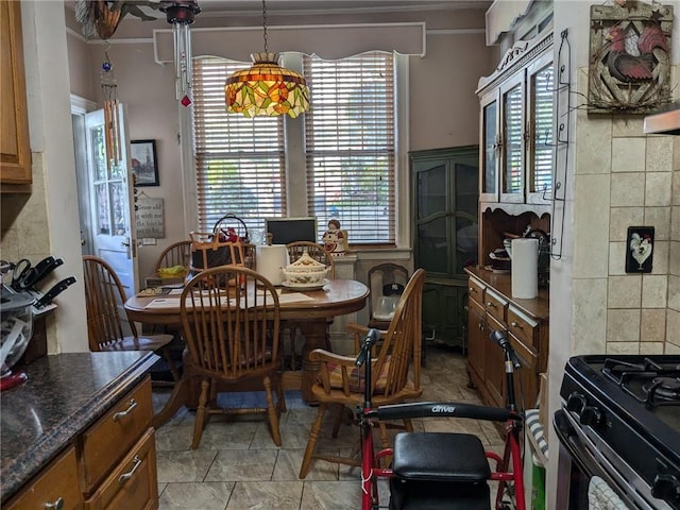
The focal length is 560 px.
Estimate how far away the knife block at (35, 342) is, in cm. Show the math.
Endpoints: (43, 315), (24, 366)
Physical span ≈ 16.4 cm
Span in pixels = √((43 - 24)² + (366 - 315)²) = 54 px
Depth = focal length × physical span / span in pixels = 560 × 16.4 / 54 = 170.1 cm
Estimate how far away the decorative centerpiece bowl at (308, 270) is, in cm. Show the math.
Endpoints: (282, 270), (328, 270)
Physical span ≈ 28.6 cm
Span in pixels = 328 - 282 = 46 px
Depth = focal length × physical span / span in pixels = 560 × 28.6 / 46 = 348.2 cm
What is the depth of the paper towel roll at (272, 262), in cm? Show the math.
Endpoints: (274, 244), (274, 285)
Physical span ≈ 26.5 cm
Span in pixels = 285 - 244 = 41 px
Depth = focal length × physical span / span in pixels = 560 × 26.5 / 41 = 362.0 cm
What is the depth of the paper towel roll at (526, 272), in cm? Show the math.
Endpoints: (524, 237), (524, 299)
Physical span ≈ 30.1 cm
Span in pixels = 299 - 237 = 62 px
Depth = focal length × physical span / span in pixels = 560 × 30.1 / 62 = 271.9 cm
